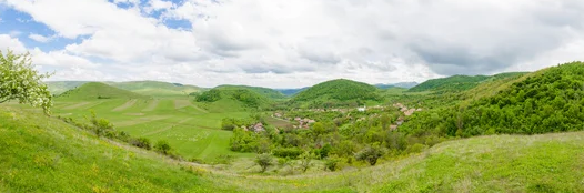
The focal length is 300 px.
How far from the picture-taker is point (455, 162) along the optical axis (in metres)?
22.2

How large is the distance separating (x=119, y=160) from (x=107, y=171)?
308 cm

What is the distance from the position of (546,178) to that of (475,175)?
3.38m

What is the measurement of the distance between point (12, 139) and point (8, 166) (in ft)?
16.1

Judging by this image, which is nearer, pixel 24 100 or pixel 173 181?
pixel 24 100

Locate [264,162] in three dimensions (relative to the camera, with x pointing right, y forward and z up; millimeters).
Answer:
(-5581, 63004, -13806)

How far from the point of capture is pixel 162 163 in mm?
26602

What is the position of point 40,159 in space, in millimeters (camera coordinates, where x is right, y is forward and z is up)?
(-14374, 17625, -3593)

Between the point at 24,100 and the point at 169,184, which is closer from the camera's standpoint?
the point at 24,100

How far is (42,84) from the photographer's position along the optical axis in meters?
18.1

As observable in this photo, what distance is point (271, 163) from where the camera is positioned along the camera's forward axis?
65.7 m

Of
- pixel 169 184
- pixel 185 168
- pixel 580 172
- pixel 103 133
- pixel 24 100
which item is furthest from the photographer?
pixel 103 133

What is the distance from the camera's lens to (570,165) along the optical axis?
1595 centimetres

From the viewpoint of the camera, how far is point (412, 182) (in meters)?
19.0

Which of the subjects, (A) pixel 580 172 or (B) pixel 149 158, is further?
(B) pixel 149 158

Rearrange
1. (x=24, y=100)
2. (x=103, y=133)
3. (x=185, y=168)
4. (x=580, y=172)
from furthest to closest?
(x=103, y=133)
(x=185, y=168)
(x=24, y=100)
(x=580, y=172)

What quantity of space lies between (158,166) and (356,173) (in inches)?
743

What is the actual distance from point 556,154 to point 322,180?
19.4 meters

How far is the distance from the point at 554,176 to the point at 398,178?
28.6 feet

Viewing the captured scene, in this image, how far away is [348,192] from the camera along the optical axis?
20.7 m

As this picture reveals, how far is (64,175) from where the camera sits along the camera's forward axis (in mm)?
17064

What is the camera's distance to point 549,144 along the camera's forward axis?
22121 mm

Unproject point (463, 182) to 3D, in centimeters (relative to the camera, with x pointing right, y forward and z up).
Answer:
(949, 1635, -475)
